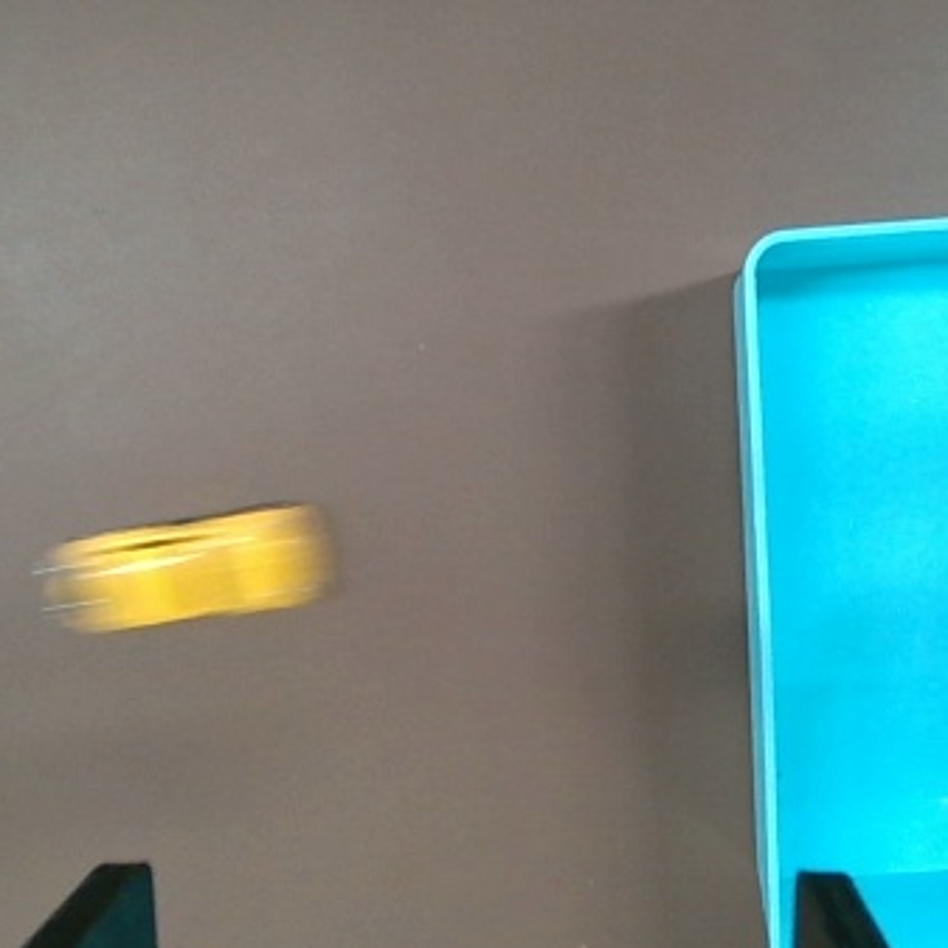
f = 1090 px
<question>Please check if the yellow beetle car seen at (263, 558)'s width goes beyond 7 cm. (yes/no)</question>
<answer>no</answer>
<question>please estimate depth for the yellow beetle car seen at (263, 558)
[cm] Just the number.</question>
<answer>51.7</answer>
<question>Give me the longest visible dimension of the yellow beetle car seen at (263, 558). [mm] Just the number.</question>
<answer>142</answer>
